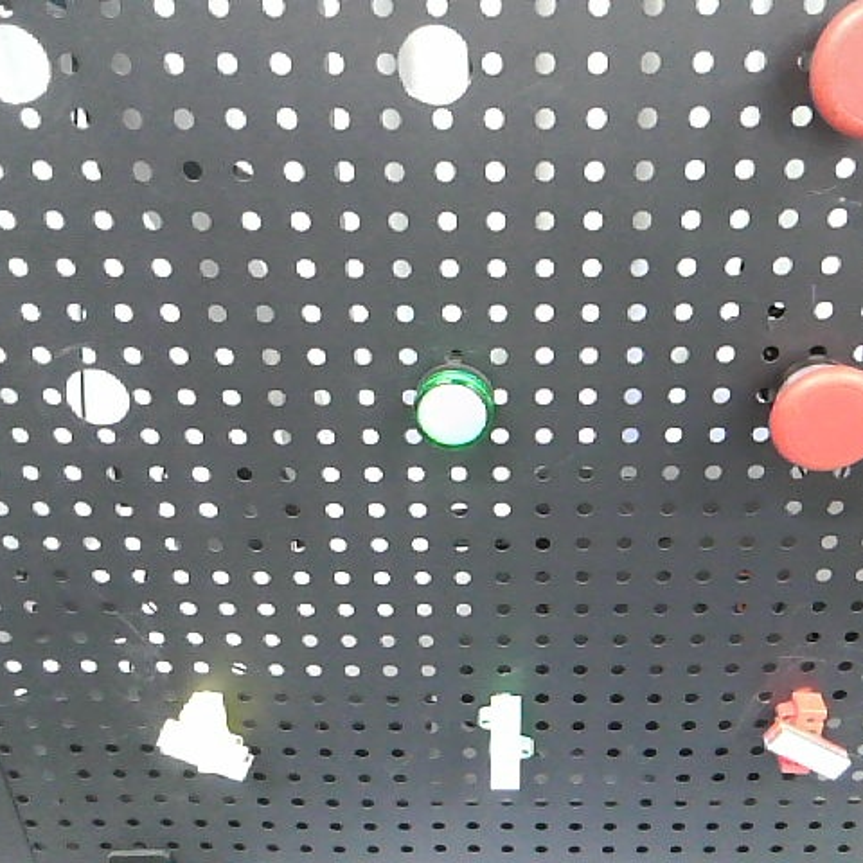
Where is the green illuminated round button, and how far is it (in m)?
(453, 405), 0.302 m
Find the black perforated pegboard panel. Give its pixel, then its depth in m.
(387, 430), 0.321 m
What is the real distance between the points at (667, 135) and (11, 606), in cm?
31.5
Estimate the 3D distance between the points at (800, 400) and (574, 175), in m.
0.104
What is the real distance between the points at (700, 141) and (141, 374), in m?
0.207
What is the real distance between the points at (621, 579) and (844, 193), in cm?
16.3
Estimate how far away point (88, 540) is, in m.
0.345
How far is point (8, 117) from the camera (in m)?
0.273
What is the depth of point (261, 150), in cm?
27.7
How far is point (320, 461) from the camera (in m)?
0.325
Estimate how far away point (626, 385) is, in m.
0.313
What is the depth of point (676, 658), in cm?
36.7
